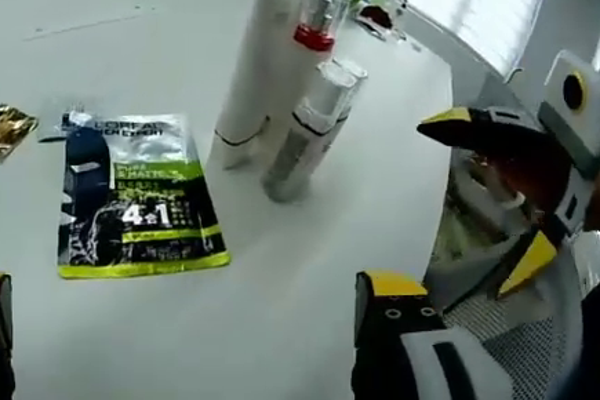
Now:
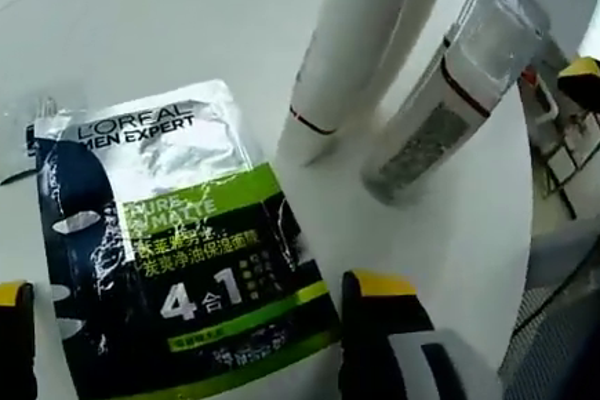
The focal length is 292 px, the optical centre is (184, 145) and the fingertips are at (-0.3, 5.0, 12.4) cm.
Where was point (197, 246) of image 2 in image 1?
[150, 189]
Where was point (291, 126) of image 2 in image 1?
[216, 142]
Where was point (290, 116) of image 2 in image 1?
[215, 135]
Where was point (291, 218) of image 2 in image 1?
[207, 191]
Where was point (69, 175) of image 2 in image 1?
[85, 144]
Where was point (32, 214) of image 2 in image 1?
[60, 159]
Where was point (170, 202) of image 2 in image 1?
[140, 167]
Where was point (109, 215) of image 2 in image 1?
[105, 166]
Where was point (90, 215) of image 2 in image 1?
[94, 165]
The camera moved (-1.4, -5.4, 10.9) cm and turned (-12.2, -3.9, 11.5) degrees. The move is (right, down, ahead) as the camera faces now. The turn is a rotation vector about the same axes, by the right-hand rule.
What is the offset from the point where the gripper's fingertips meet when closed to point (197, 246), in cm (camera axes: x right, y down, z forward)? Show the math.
Same point in image 1: (150, 189)
Lens distortion: small
Corrected for the turn = (150, 189) rotated by (12.2, 3.9, -11.5) degrees = (173, 131)
Parallax in y = 131 - 246 = -115 px
Pixels from centre = 131 - 145 = -14 px
Depth = (focal length * move down - pixels from centre * move ahead) / parallax = (292 * (-5.4) - (-14) * 10.9) / (-115) = (-1576.8 - (-152.6)) / (-115) = -1424.2 / (-115) = 12.4 cm
Right of the camera = (x - centre x) * depth / focal length = (197 - 184) * 12.4 / 292 = 0.6 cm
Down from the camera = (y - centre y) * depth / focal length = (246 - 145) * 12.4 / 292 = 4.3 cm
Offset = (right, down, depth) - fingertips = (0.6, 4.3, 12.4) - (-0.3, 5.0, 12.4) = (0.9, -0.7, 0.0) cm
Between the fingers? yes
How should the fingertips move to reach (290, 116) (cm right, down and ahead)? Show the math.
Same point in image 1: (215, 135)
Lens distortion: small
Corrected for the turn = (215, 135) rotated by (12.2, 3.9, -11.5) degrees = (227, 63)
Parallax in x = 227 - 290 = -63 px
Pixels from centre = 227 - 184 = 43 px
Depth = (focal length * move right - pixels from centre * move ahead) / parallax = (292 * (-1.4) - 43 * 10.9) / (-63) = (-408.8 - 468.7) / (-63) = -877.5 / (-63) = 13.9 cm
Right of the camera: about 5.3 cm
Down from the camera: about -1.5 cm
Offset = (right, down, depth) - fingertips = (5.3, -1.5, 13.9) - (-0.3, 5.0, 12.4) = (5.6, -6.5, 1.5) cm
Between the fingers? no
